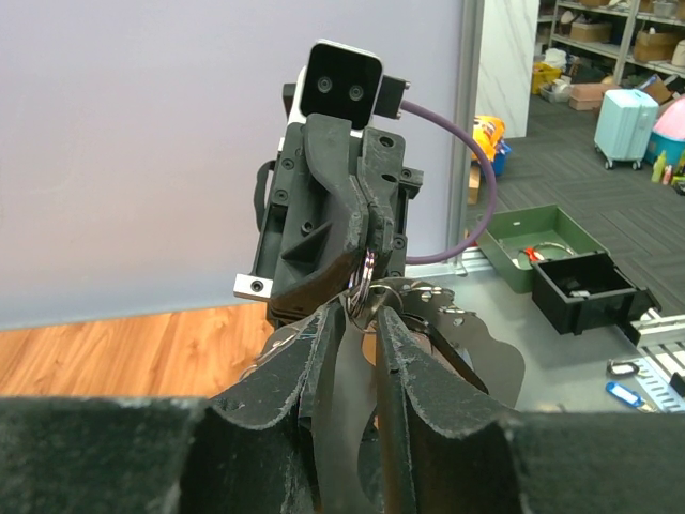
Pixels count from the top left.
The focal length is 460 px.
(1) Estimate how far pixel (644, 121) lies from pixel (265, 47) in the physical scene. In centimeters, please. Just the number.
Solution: 340.7
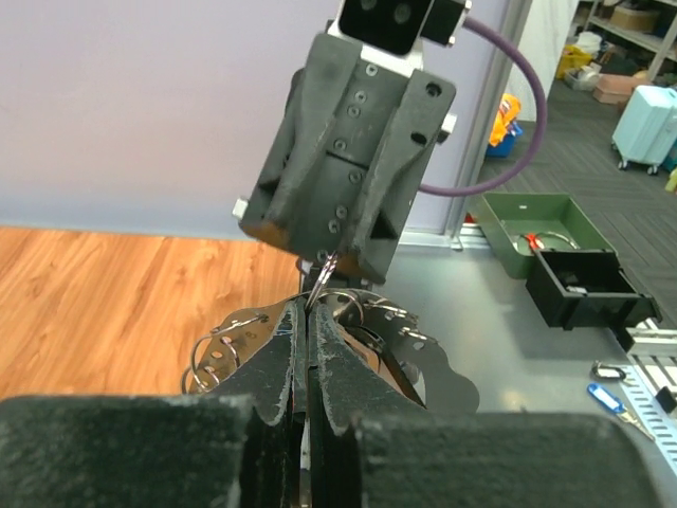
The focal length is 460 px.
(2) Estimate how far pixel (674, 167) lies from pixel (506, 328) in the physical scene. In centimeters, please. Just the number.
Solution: 334.7
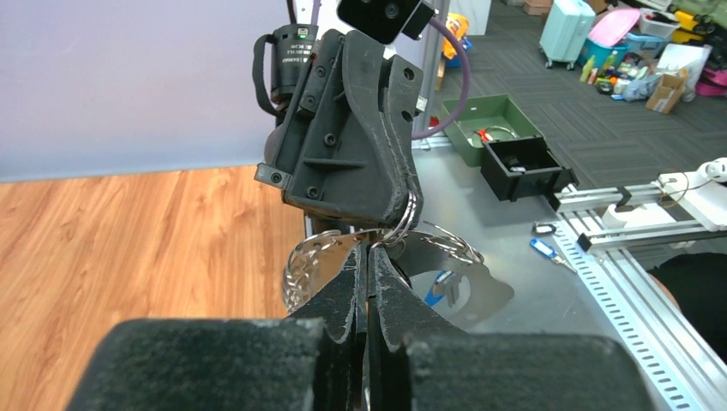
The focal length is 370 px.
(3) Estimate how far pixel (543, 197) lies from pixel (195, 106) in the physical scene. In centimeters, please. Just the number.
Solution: 76.8
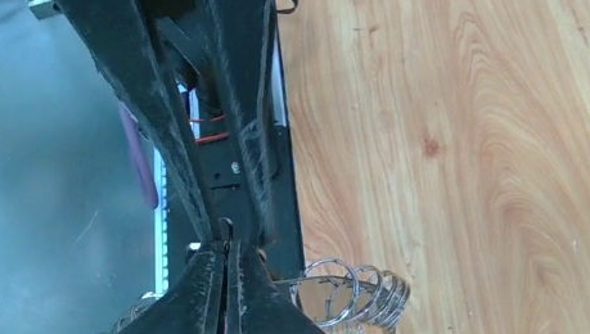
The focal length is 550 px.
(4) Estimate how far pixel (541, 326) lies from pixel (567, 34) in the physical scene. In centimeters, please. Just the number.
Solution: 24.4
